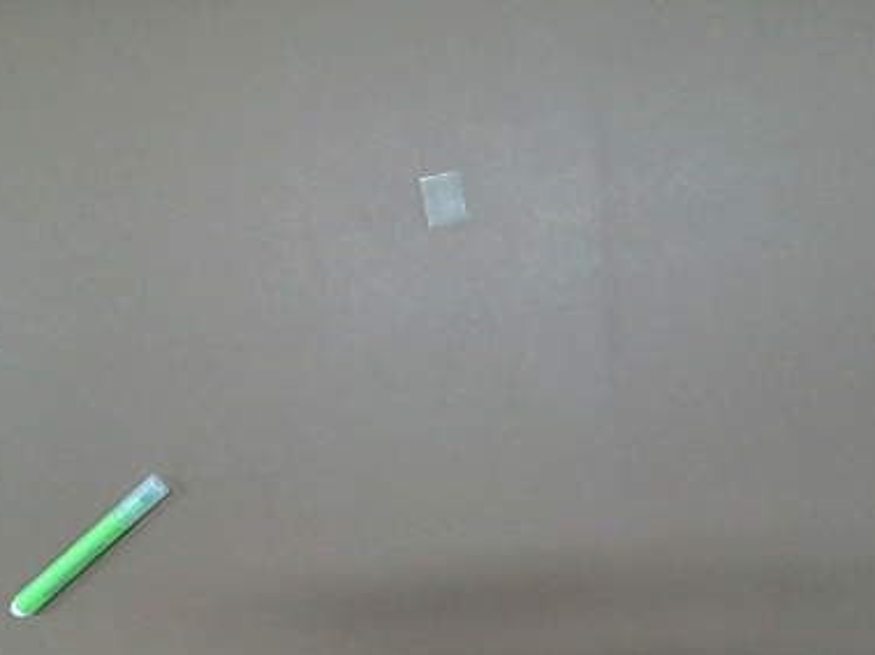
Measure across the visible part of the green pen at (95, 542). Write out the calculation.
Real span ≈ 13.6 cm
Edges: (14, 616), (163, 481)
Apparent span = √((163 - 14)² + (616 - 481)²) = 201 px
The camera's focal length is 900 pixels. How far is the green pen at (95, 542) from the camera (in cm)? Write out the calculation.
Distance = focal length × real span / apparent span = 900 × 13.6 / 201 = 60.9 cm
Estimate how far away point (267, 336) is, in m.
0.56
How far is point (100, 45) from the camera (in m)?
0.55
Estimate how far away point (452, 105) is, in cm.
52.9
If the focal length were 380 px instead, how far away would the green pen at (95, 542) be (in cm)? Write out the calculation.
Distance = focal length × real span / apparent span = 380 × 13.6 / 201 = 25.7 cm
